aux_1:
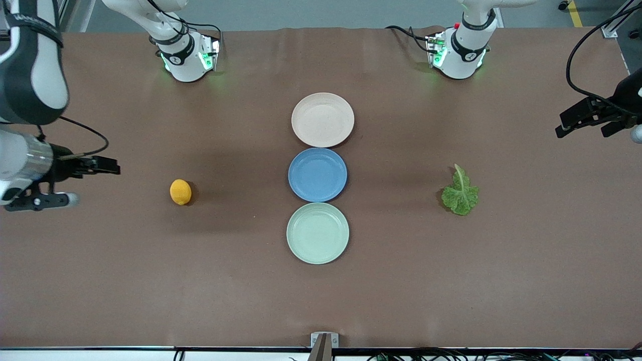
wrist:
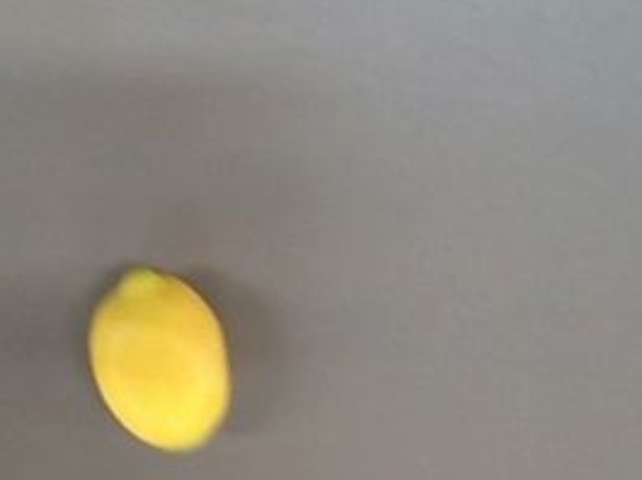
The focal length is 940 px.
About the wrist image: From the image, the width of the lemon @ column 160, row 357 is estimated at 8.5 cm.
